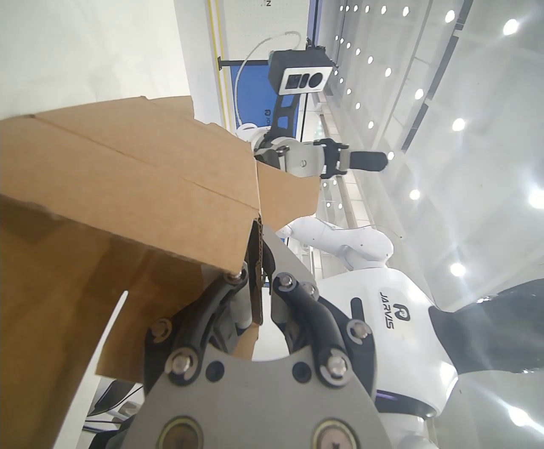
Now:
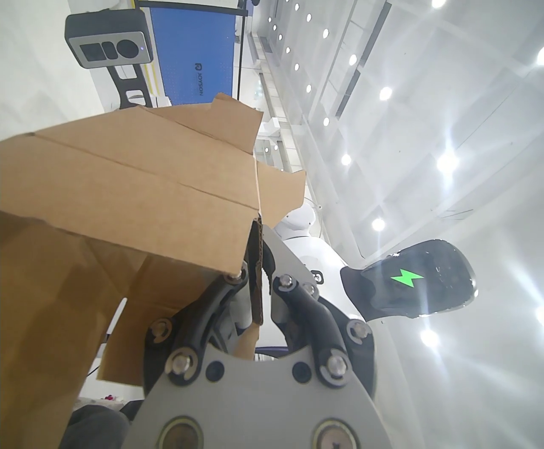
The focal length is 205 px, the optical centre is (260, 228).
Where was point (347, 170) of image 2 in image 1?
[416, 206]
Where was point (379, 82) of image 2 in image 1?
[450, 114]
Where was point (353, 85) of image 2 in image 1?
[421, 118]
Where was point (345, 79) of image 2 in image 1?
[411, 113]
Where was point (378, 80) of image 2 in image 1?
[449, 113]
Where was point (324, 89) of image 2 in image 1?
[388, 124]
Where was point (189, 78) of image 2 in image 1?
[258, 122]
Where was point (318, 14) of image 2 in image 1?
[380, 55]
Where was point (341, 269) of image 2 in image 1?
[429, 308]
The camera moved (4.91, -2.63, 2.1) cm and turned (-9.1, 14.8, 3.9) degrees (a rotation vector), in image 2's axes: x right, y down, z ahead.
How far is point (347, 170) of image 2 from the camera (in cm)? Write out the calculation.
In image 1: (416, 206)
Lens distortion: too large to triangulate
Estimated depth: about 511.6 cm
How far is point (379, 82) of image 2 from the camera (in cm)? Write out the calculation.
In image 1: (450, 114)
Lens distortion: too large to triangulate
Estimated depth: about 400.0 cm
